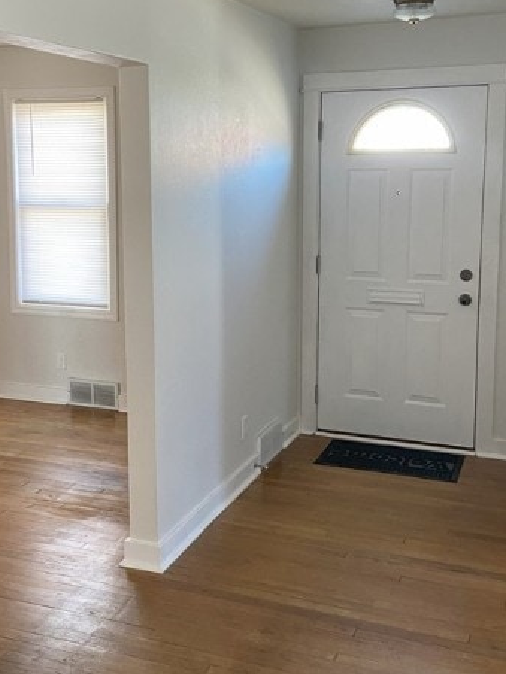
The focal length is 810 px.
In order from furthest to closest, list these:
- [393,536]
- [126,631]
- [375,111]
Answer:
[375,111], [393,536], [126,631]

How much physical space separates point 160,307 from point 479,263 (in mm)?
2056

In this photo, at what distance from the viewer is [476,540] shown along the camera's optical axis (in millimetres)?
3687

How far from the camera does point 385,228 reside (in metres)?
4.63

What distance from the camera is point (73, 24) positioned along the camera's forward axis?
252 centimetres

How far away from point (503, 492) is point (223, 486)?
1.40 metres

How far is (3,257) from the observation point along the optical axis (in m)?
5.59

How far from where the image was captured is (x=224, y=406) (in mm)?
3950

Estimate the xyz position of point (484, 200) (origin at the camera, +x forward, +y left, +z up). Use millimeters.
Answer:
(4405, -1246, 741)

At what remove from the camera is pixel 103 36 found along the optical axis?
2.69 m

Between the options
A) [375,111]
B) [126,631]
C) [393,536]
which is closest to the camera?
[126,631]

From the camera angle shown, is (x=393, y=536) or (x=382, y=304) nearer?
(x=393, y=536)

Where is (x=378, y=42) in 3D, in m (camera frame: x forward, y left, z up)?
(4.44, -0.70, 1.64)

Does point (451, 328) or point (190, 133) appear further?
point (451, 328)

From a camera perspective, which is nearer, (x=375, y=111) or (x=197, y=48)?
(x=197, y=48)

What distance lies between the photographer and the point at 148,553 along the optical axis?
339 centimetres

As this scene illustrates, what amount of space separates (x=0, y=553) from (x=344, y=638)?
1.51 meters

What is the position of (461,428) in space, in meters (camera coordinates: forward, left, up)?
(4.70, -1.17, -0.51)

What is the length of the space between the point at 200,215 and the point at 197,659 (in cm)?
176

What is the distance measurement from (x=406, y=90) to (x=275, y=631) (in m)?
2.92

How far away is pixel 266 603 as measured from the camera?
3.16m

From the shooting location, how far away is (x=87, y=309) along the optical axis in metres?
5.46

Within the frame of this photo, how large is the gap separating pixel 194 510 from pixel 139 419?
0.61 m
